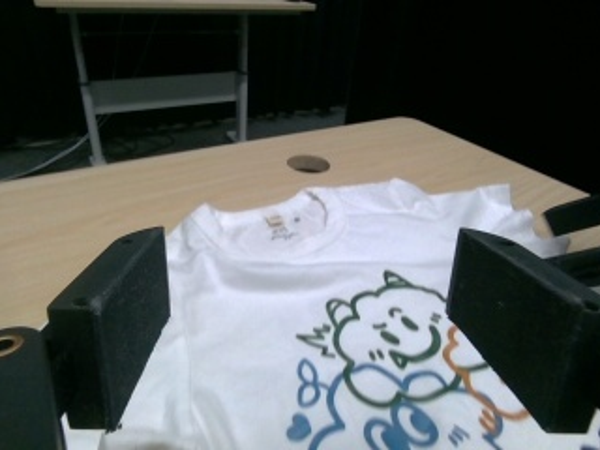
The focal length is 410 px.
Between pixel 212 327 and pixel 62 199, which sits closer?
pixel 212 327

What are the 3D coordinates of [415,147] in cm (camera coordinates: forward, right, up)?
(54.7, 15.1, 10.3)

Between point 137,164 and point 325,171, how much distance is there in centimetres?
20.7

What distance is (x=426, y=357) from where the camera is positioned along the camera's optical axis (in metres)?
0.255

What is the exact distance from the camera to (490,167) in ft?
1.686

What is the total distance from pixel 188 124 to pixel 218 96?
437mm

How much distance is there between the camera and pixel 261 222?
36.1cm

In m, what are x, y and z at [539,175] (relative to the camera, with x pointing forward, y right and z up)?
(0.510, 0.288, 0.060)

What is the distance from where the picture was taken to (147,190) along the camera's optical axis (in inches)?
15.22

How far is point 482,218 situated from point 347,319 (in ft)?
0.673

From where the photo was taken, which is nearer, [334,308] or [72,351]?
[72,351]

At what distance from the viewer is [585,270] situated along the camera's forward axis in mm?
261

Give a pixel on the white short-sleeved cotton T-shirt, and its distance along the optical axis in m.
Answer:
[289,282], 0.298 m

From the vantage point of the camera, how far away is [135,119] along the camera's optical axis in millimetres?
2203

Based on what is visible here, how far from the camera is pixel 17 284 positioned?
0.265 m

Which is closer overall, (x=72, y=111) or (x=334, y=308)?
(x=334, y=308)

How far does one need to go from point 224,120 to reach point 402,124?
204.1 cm

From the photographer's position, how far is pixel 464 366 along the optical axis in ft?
0.830
